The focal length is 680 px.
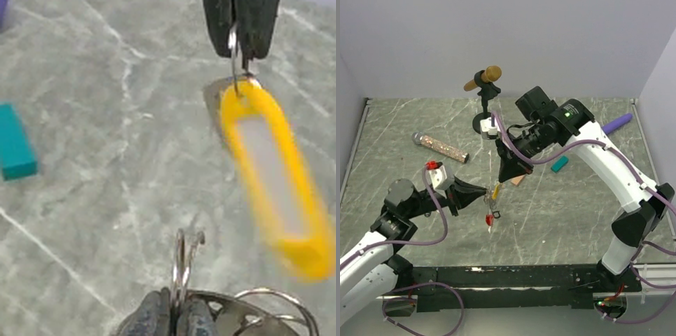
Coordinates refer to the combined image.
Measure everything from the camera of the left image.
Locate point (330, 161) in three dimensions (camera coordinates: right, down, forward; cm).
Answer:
(13.3, -0.5, 54.6)

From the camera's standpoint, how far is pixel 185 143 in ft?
1.811

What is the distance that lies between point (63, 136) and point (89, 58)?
111mm

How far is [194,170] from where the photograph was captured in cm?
52.7

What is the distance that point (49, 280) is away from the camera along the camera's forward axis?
44.1 cm

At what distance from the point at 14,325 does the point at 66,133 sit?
18.6cm

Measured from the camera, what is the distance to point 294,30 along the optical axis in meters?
0.694

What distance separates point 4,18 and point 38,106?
0.125 m

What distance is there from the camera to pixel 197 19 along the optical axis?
0.698 m

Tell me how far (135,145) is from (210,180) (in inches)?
2.72

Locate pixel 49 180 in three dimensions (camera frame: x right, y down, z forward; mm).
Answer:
(-87, 10, 510)

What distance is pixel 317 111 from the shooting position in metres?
0.595

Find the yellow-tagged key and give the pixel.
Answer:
(279, 183)

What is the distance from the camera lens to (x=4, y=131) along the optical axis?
52.9 cm

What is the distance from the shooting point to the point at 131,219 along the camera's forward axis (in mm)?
485
